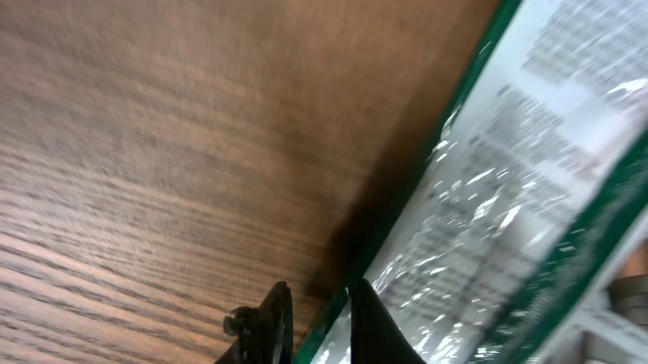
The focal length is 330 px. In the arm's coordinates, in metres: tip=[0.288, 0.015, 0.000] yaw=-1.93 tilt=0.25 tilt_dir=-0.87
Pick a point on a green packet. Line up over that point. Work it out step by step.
Green packet: at (524, 200)
Spot straight below the gripper: (317, 276)
Gap right in the picture ≈ 0.065 m
Gap up in the picture ≈ 0.026 m
Picture right, in the arm's axes = (cos(yaw), sin(yaw)) = (cos(-1.93), sin(-1.93)) = (-0.352, -0.936)
Picture up, in the arm's axes = (-sin(yaw), cos(yaw)) = (0.936, -0.352)
Move = gap right · picture right + gap up · picture up = 0.065 · (-0.352, -0.936) + 0.026 · (0.936, -0.352) = (0.001, -0.070) m
New position = tip + move = (0.288, 0.015) + (0.001, -0.070) = (0.289, -0.055) m
Distance to move = √(0.001² + (-0.070)²) = 0.070 m
Lined up before moving (within 0.02 m)? 0.070 ≥ 0.02, so no
